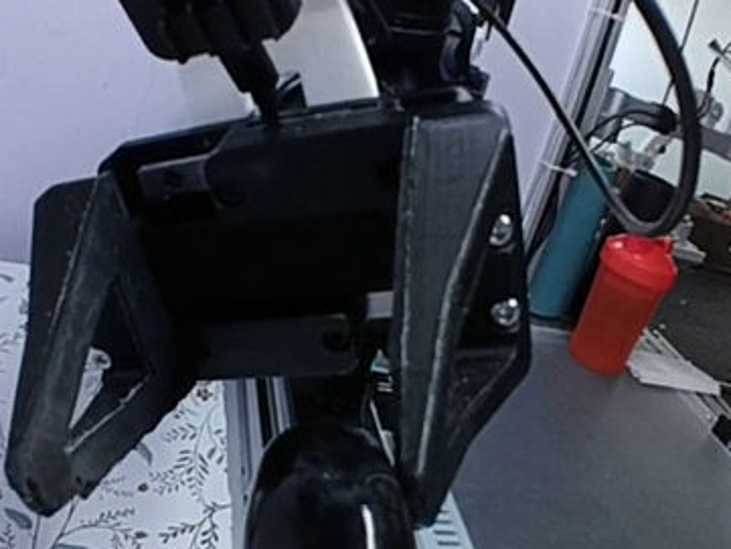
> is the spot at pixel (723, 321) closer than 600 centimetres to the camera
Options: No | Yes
Yes
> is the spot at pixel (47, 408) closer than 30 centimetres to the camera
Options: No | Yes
Yes
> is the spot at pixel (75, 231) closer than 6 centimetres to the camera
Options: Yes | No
No
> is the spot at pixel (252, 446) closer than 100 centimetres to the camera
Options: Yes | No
Yes
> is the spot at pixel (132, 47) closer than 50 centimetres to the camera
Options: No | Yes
No
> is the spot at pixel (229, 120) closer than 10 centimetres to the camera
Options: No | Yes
No
